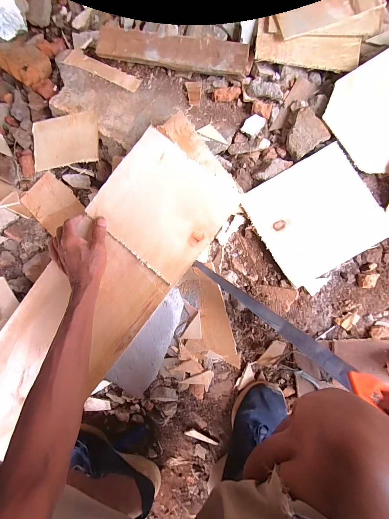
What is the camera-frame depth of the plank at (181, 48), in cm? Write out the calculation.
Edges: (96, 43), (248, 61)
Physical span across the line of sight: about 33.4 cm
Span in pixels = sqrt((248 - 96)^2 + (61 - 43)^2) = 153 px
Focal length: about 240 px
Distance from the camera = focal length * physical span / span in pixels = 240 * 33.4 / 153 = 52.4 cm
